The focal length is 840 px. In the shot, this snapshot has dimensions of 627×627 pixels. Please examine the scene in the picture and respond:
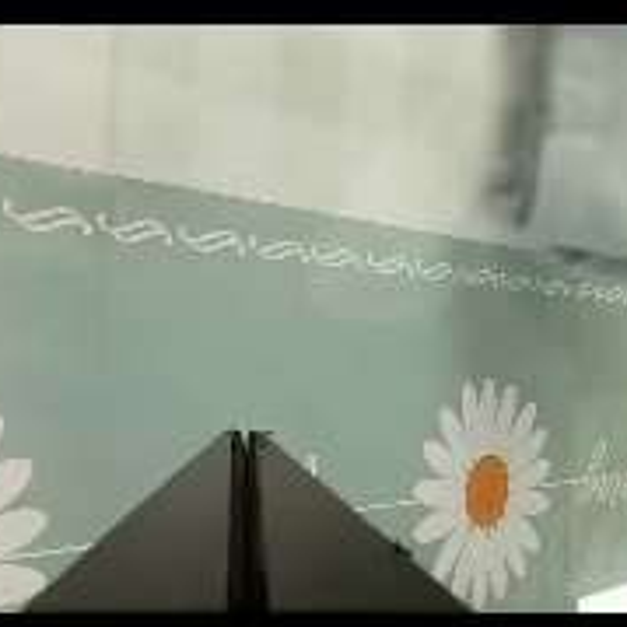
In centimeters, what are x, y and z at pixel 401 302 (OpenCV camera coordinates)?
(4.1, -0.5, 40.4)

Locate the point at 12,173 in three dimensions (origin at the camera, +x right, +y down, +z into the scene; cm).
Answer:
(-9.9, -4.6, 27.2)

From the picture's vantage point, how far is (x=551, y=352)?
493mm

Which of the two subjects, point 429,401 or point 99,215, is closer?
point 99,215

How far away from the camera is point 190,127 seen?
0.320 metres

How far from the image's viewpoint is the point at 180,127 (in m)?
0.317

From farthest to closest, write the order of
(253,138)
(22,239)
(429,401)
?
1. (429,401)
2. (253,138)
3. (22,239)

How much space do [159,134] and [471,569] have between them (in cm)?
27.7

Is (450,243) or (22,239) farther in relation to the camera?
(450,243)

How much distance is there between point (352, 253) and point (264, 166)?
6.2 centimetres

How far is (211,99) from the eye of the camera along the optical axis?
327 mm

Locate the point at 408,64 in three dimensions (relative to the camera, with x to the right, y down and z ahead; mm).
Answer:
(45, -118, 405)

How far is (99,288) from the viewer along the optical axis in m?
0.295

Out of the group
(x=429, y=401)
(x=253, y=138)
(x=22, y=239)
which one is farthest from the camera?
(x=429, y=401)

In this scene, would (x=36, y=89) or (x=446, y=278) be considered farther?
(x=446, y=278)

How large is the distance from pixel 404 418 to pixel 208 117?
172 mm

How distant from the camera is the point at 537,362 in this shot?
0.484m

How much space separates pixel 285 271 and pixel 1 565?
0.160m

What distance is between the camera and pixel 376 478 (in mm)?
394

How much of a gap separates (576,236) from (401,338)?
0.165m

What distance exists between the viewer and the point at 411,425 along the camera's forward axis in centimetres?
41.0

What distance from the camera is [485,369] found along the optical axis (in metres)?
0.450
